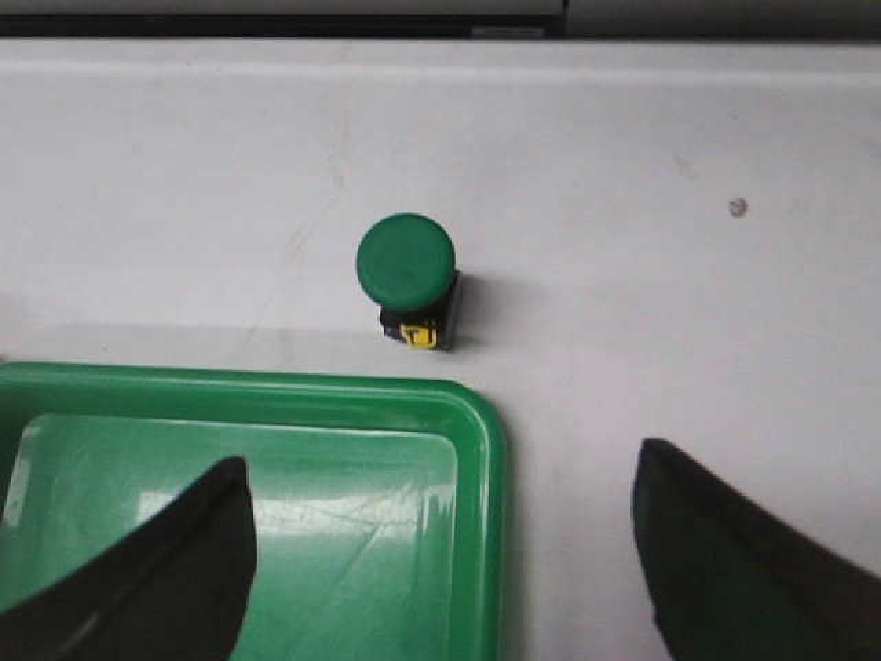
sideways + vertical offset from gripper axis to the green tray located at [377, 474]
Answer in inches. 1.2 inches left / 4.2 inches down
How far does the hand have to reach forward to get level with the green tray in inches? 6.6 inches
